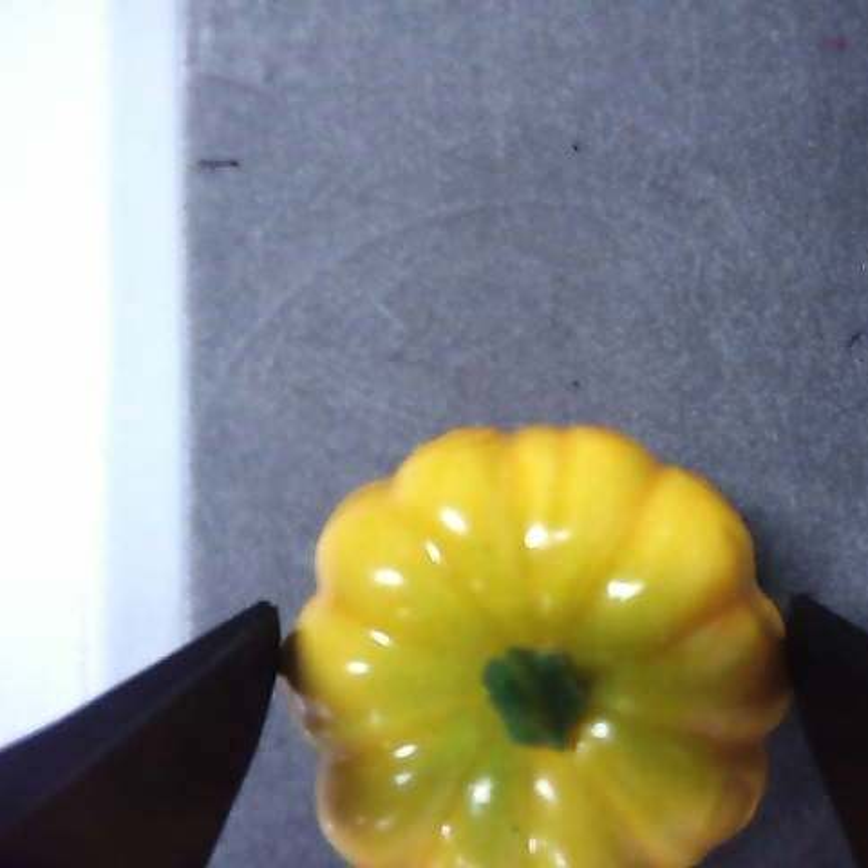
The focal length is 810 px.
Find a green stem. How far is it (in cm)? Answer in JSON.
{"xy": [537, 698], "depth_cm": 9.8}
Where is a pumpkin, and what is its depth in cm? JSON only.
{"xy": [537, 541], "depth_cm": 10.5}
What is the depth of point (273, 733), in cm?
16.1
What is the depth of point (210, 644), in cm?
10.7
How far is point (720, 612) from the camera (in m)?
0.107
